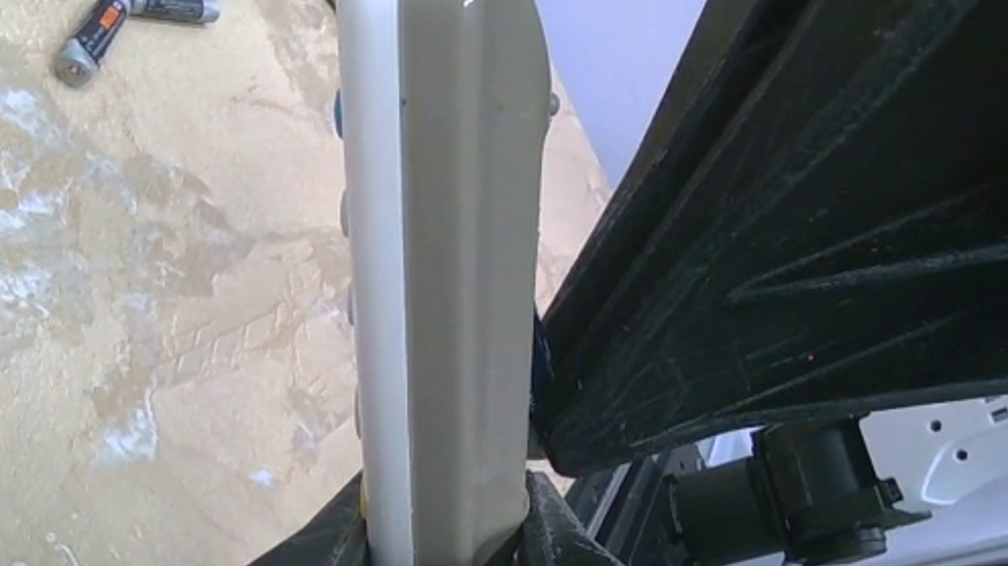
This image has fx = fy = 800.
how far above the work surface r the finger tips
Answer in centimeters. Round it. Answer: 11
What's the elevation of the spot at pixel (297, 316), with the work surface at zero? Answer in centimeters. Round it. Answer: 0
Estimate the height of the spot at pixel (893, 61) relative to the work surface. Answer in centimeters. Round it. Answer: 20
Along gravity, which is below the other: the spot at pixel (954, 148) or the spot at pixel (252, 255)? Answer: spot at pixel (252, 255)
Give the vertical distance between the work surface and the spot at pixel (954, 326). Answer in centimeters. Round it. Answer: 20
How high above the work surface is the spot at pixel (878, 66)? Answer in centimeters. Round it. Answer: 20
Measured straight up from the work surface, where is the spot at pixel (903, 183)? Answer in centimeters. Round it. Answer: 20
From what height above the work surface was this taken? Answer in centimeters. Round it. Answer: 19
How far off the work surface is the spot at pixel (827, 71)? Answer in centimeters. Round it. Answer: 19
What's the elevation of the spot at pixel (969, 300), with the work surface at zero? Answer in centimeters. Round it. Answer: 20
